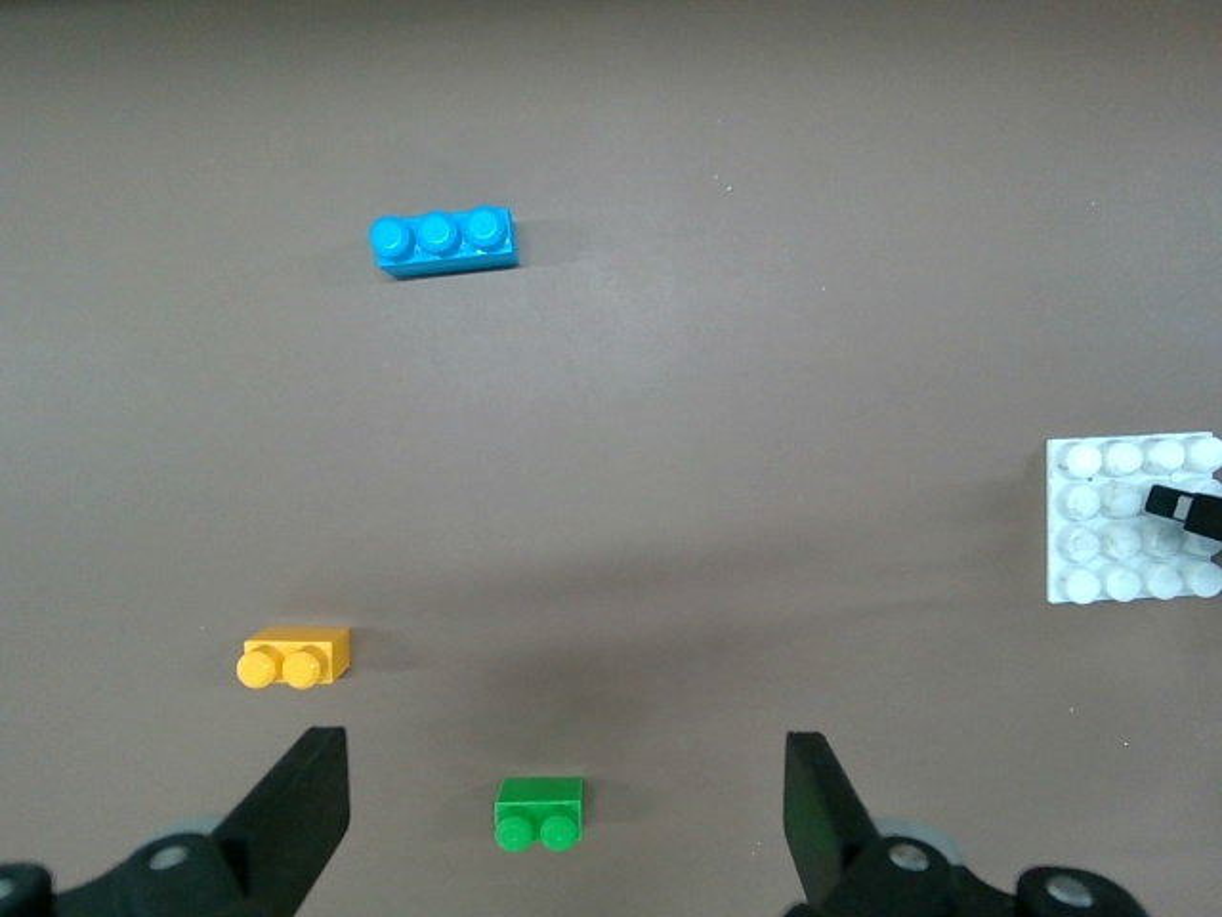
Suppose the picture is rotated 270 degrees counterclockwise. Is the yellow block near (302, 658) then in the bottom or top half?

top

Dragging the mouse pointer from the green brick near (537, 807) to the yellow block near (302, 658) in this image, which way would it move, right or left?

left

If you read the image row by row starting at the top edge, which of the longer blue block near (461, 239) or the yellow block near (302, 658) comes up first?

the longer blue block

